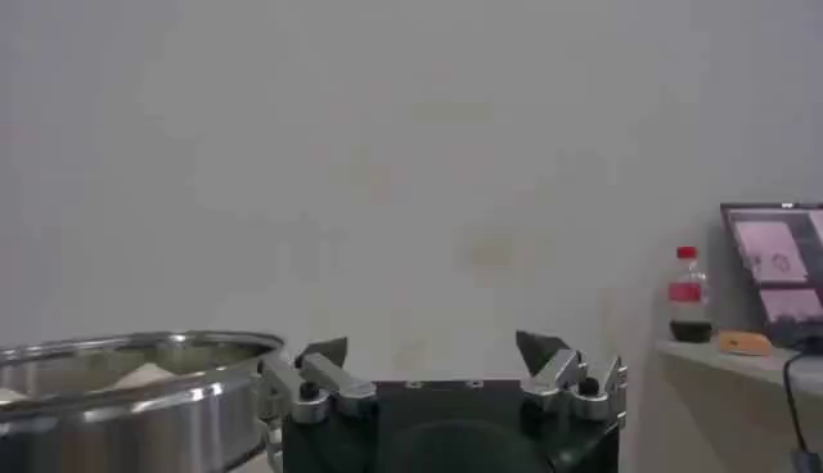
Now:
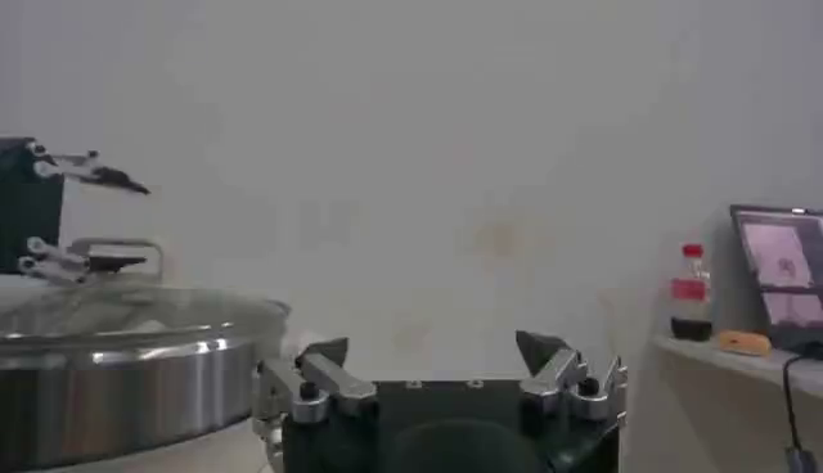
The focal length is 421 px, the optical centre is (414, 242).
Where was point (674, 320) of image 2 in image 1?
[673, 323]
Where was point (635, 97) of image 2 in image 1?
[619, 103]
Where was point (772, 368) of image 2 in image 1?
[772, 368]
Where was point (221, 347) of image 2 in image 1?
[216, 392]
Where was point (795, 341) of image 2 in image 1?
[795, 338]
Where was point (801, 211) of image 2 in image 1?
[791, 205]
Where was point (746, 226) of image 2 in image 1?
[738, 224]
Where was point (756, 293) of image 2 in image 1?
[753, 291]
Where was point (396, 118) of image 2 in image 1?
[384, 140]
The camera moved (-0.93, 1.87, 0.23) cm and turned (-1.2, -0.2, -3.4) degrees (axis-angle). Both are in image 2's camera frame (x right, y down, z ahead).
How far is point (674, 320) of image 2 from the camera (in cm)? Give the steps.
Match in image 1: (673, 323)
Lens distortion: small
With the camera's turn undone = (673, 323) rotated by (1.2, 0.2, 3.4) degrees = (669, 329)
Disparity in y = 329 - 320 = 9 px, too small to triangulate
Depth ~ 78.6 cm
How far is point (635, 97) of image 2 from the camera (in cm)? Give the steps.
Match in image 1: (619, 103)
Lens distortion: small
With the camera's turn undone = (619, 103) rotated by (1.2, 0.2, 3.4) degrees = (630, 106)
Disparity in y = 106 - 97 = 9 px, too small to triangulate
Depth ~ 83.1 cm
